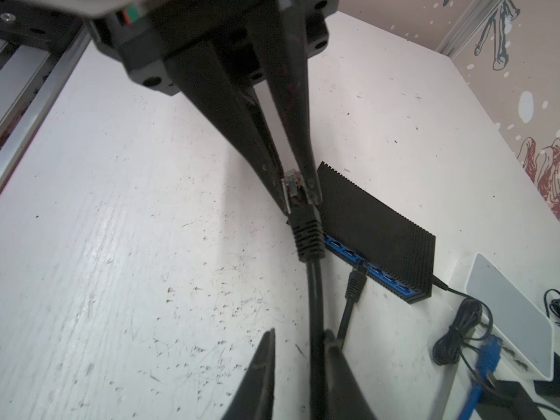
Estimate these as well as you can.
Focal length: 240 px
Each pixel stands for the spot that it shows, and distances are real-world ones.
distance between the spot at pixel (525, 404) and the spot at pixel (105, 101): 0.43 m
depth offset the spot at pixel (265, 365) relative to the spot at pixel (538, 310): -0.16 m
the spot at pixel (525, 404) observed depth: 0.17 m
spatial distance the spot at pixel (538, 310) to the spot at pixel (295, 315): 0.27 m
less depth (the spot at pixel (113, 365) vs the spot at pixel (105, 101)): The spot at pixel (113, 365)
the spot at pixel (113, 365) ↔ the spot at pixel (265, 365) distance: 0.13 m
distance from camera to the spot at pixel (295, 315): 0.19 m
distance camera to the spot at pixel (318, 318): 0.09 m
